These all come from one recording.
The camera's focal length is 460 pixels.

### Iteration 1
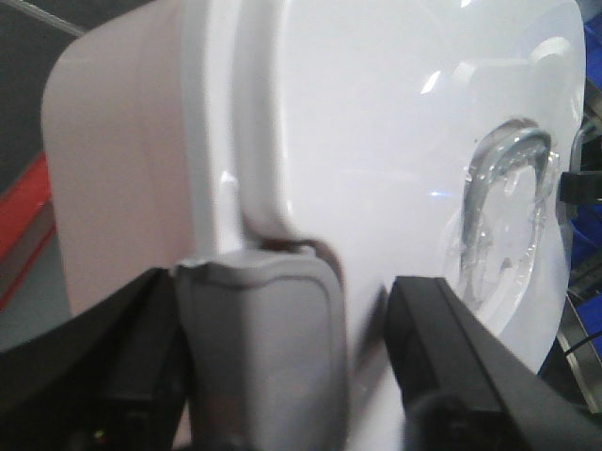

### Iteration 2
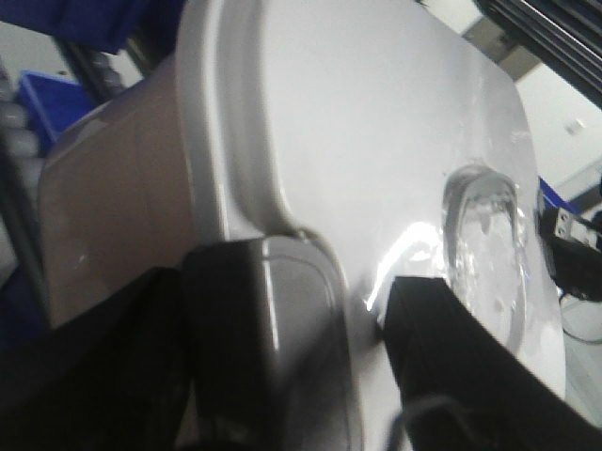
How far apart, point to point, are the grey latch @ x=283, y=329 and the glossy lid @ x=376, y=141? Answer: Around 2.7 inches.
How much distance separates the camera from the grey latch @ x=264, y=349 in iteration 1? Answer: 3.4 inches.
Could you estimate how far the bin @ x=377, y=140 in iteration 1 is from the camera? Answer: The depth is 4.3 inches.
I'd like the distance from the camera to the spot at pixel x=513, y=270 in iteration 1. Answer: Depth: 8.0 inches.
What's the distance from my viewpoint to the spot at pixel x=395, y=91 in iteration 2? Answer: About 5.9 inches from the camera.
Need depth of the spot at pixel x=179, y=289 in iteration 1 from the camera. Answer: Looks like 3.5 inches.
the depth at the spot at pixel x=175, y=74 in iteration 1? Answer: 3.5 inches from the camera.
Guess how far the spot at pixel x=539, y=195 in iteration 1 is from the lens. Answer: About 8.1 inches.
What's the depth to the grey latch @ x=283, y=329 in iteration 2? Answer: Somewhere near 3.7 inches.
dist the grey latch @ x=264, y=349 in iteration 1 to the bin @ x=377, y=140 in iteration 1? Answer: It's about 2.2 inches.
